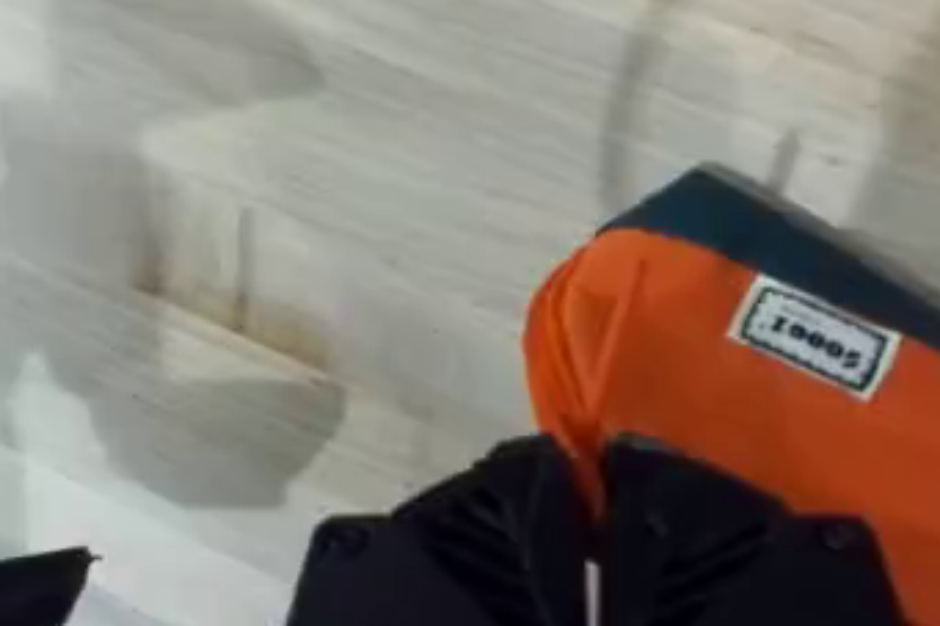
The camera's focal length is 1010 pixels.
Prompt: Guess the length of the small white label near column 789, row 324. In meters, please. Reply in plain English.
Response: End to end, the small white label near column 789, row 324 spans about 0.037m.

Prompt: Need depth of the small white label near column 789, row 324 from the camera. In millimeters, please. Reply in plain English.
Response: The distance from the camera to the small white label near column 789, row 324 is 237mm.

